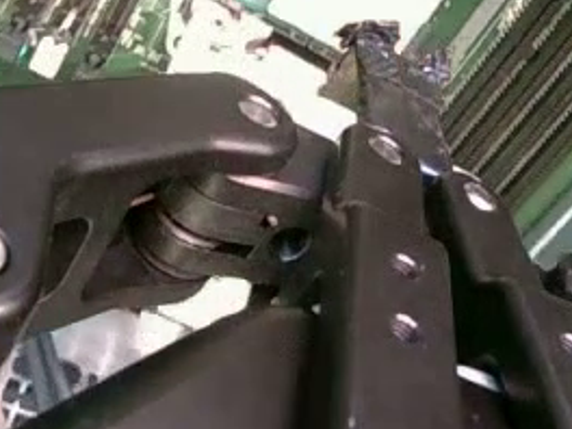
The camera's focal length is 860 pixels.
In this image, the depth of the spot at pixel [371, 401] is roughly 7.1 centimeters.
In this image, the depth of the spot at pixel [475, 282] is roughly 10.6 centimeters.
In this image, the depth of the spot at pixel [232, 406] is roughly 7.4 centimeters.
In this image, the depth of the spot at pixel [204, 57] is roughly 22.7 centimeters.
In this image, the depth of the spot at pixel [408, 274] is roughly 9.4 centimeters.
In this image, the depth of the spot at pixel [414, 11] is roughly 21.3 centimeters.
